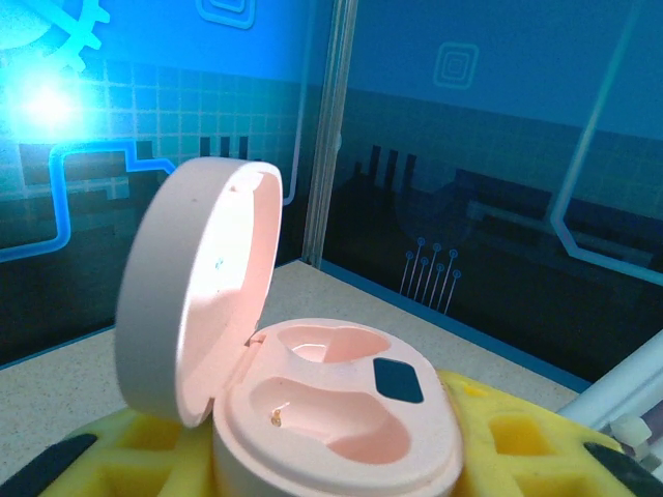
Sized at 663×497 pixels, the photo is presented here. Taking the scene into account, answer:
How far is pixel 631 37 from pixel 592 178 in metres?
0.20

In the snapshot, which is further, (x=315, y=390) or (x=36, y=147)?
(x=36, y=147)

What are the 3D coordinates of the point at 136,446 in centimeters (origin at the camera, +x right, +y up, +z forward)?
(-3.3, -3.4, 6.8)

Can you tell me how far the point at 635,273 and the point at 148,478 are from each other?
0.77 metres

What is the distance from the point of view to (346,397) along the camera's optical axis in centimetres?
7.3

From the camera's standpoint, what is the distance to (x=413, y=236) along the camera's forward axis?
86.1 cm

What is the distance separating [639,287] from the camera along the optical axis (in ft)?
2.08

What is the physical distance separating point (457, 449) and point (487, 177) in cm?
74.6

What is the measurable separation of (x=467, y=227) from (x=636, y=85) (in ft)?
1.10

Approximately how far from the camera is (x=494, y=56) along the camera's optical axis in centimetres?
69.0

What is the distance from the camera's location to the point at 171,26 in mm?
589

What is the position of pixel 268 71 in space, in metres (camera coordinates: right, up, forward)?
(-0.118, 0.331, 0.756)

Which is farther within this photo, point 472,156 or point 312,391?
point 472,156

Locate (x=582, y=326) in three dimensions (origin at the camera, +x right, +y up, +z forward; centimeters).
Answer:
(43.6, -13.7, 69.3)

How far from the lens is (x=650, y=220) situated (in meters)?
0.61

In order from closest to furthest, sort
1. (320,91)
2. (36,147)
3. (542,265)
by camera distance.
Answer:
1. (36,147)
2. (542,265)
3. (320,91)

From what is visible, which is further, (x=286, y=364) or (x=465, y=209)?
(x=465, y=209)

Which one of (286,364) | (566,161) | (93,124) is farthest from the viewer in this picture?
(566,161)

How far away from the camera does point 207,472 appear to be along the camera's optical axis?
0.203 feet

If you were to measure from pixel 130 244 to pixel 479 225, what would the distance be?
0.62m

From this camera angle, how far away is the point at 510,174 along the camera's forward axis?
0.72m

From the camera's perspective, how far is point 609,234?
0.64 metres

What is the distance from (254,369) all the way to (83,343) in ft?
2.14
